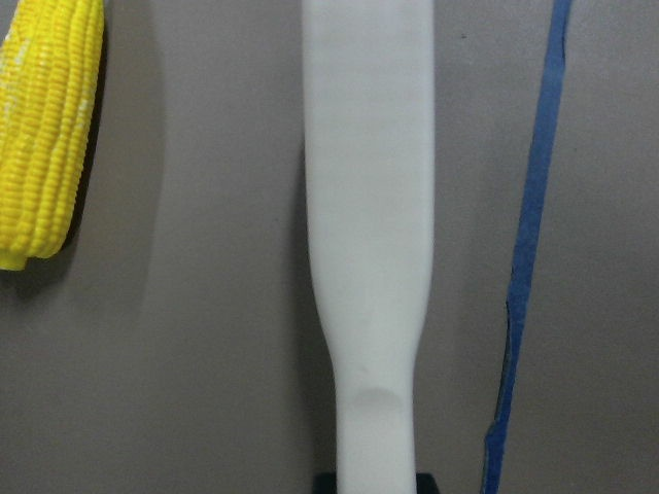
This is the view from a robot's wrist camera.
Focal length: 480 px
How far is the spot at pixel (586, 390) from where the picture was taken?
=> 8.6 inches.
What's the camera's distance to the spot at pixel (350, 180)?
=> 4.9 inches.
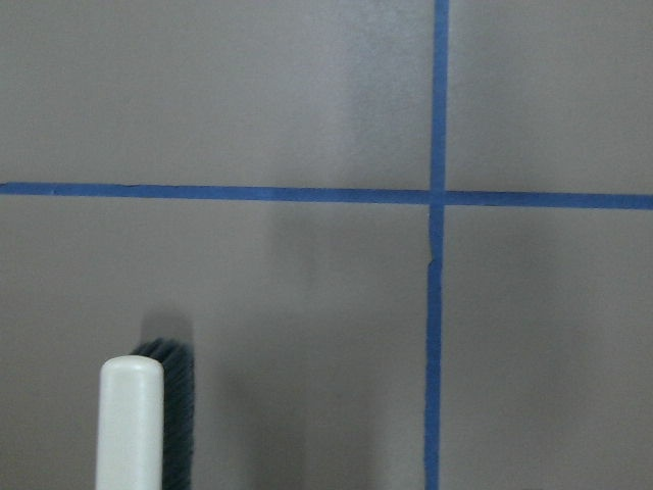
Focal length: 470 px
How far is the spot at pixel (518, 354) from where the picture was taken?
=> 12.2 inches.
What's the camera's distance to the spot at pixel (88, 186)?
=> 14.1 inches.
